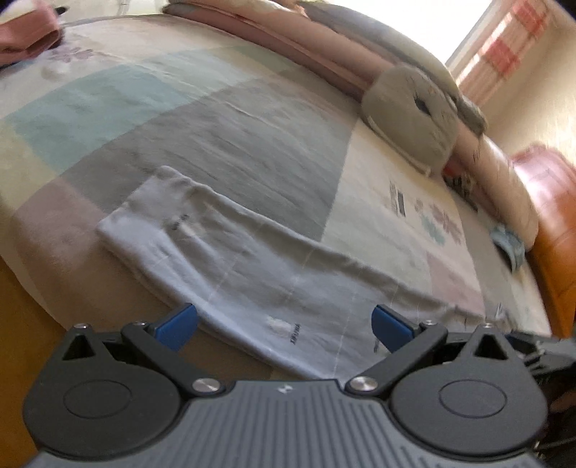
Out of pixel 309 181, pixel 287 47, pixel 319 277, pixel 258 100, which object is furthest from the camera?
pixel 287 47

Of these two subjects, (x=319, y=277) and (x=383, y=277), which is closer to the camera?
(x=319, y=277)

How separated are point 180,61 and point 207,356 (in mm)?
512

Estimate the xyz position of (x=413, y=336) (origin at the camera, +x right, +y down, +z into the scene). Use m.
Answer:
(0.050, 0.037, 0.093)

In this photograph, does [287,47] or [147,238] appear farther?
[287,47]

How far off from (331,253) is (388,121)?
0.53m

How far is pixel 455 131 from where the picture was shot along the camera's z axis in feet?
2.12

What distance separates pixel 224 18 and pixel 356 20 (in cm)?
48.0

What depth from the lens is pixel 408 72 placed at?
2.038ft

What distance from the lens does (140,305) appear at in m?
0.15

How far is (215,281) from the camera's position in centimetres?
18.3

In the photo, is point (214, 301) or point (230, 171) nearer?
point (214, 301)

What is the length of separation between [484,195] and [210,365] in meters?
1.11

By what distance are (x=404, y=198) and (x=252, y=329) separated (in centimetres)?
38.9

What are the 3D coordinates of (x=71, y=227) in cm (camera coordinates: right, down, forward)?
(-15.8, -1.2, 15.1)

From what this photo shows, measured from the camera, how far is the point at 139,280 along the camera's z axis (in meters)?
0.16

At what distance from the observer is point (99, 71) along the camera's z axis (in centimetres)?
27.7

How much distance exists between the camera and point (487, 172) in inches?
29.91

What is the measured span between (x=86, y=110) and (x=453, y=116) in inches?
35.24

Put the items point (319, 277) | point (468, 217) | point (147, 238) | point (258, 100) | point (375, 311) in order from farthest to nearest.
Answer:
point (468, 217) > point (258, 100) > point (319, 277) > point (147, 238) > point (375, 311)

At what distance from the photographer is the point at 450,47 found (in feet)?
5.44

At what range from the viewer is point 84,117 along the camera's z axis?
0.701ft

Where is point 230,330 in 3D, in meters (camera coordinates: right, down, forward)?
(-0.034, 0.054, 0.158)
